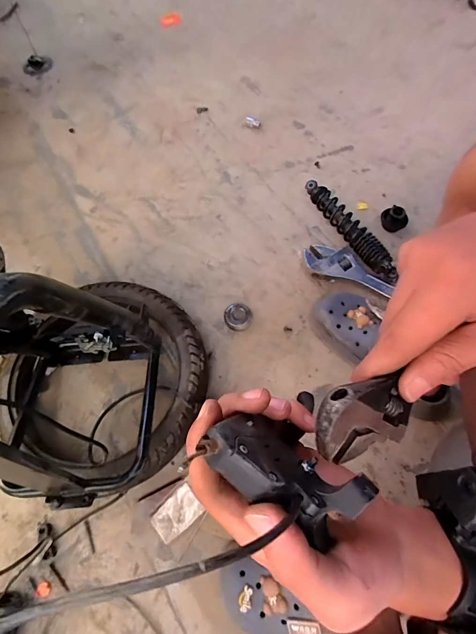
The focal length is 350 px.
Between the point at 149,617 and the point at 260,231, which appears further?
the point at 260,231

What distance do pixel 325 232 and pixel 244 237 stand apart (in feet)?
0.581

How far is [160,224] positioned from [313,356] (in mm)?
451

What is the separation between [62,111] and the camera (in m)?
0.960

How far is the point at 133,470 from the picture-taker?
490mm

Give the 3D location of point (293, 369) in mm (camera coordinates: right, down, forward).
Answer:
(101, 96, 636)

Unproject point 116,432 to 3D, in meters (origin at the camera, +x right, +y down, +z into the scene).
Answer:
(-0.215, 0.204, 0.615)

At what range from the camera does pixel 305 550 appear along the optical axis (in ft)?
0.479

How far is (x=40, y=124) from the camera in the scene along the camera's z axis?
3.053 feet

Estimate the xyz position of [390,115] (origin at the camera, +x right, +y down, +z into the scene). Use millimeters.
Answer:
(406, -537, 930)

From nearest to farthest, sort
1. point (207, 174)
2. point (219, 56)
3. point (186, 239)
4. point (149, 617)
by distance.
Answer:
point (149, 617) < point (186, 239) < point (207, 174) < point (219, 56)

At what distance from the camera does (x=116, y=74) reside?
102.5 centimetres

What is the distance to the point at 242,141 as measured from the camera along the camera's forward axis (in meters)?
0.920

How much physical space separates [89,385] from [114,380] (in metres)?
0.048

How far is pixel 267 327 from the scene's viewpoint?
680 millimetres

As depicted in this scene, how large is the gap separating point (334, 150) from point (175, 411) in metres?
0.744

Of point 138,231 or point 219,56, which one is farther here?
point 219,56

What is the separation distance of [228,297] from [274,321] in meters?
0.106

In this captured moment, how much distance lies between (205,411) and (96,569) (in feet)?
1.769

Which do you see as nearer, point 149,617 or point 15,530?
point 149,617

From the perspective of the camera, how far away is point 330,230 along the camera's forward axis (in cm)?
76.1

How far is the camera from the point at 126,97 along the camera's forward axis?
3.172ft

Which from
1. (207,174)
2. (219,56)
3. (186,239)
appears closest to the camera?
(186,239)
